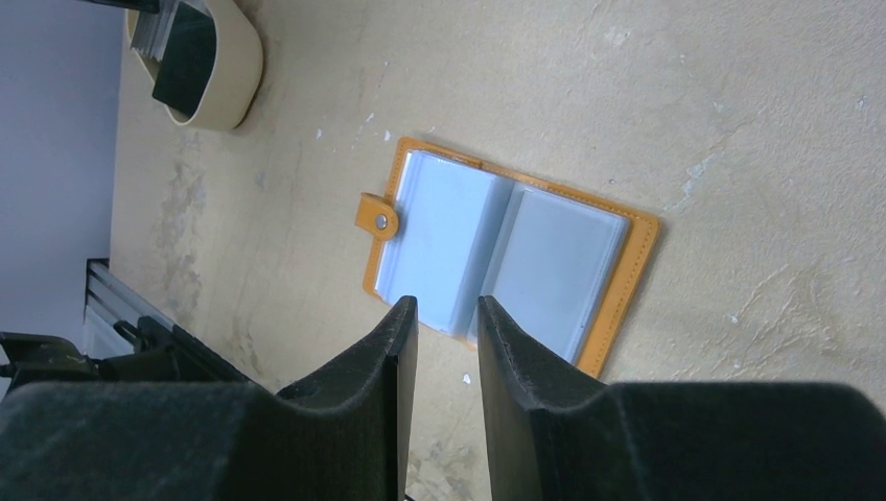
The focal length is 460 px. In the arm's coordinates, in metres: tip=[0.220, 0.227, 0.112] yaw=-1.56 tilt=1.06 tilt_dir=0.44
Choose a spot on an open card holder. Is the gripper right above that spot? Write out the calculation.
Open card holder: at (543, 265)
Spot straight below the gripper: (558, 292)
Error right in the picture ~ -0.007 m
Error up in the picture ~ 0.013 m
Picture right, in the arm's axes = (cos(yaw), sin(yaw)) = (cos(-1.56), sin(-1.56)) = (0.011, -1.000)
Picture up, in the arm's axes = (-sin(yaw), cos(yaw)) = (1.000, 0.011)
Move = error right * picture right + error up * picture up = -0.007 * (0.011, -1.000) + 0.013 * (1.000, 0.011) = (0.013, 0.007) m
Goal = tip + move = (0.220, 0.227) + (0.013, 0.007) = (0.233, 0.234) m
Distance to move = sqrt(0.013**2 + 0.007**2) = 0.015 m
Lined up (within 0.02 m)? 0.015 < 0.02, so yes
